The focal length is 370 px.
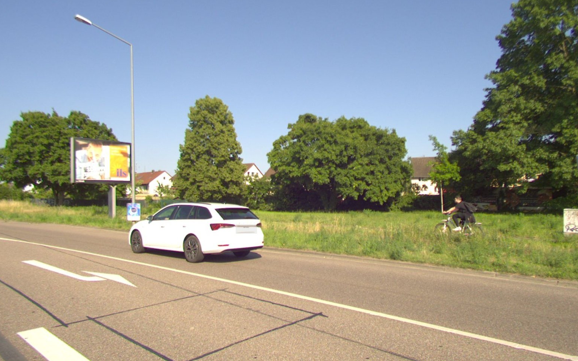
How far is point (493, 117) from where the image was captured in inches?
1286

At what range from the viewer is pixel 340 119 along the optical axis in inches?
1645

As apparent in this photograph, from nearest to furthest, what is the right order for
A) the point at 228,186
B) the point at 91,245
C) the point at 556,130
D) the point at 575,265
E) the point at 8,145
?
1. the point at 575,265
2. the point at 91,245
3. the point at 556,130
4. the point at 228,186
5. the point at 8,145

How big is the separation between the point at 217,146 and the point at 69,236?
1253 inches

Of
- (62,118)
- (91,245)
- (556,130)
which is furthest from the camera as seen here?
(62,118)

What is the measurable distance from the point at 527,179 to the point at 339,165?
16363mm

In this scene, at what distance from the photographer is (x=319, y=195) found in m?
43.7

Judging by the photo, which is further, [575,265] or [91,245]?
[91,245]

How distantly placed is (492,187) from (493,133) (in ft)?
41.1

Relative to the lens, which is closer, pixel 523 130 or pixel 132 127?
pixel 132 127

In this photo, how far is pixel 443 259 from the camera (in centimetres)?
854

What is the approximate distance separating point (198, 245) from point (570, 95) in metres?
33.5

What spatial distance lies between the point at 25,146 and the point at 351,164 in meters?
44.6

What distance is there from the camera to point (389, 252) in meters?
9.54

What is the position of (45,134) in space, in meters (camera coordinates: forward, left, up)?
(53.27, 34.44, 6.38)

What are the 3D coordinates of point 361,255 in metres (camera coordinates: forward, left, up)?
(9.54, -1.86, -1.88)

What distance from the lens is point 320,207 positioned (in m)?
49.4

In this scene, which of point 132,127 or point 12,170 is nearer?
point 132,127

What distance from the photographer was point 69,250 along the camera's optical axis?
11500 millimetres

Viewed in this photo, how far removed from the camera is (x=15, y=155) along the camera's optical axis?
167ft

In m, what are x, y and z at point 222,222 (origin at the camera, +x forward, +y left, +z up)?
(8.40, 1.51, -0.92)

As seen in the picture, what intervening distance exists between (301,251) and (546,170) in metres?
26.9

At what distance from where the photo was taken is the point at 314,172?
3539 centimetres
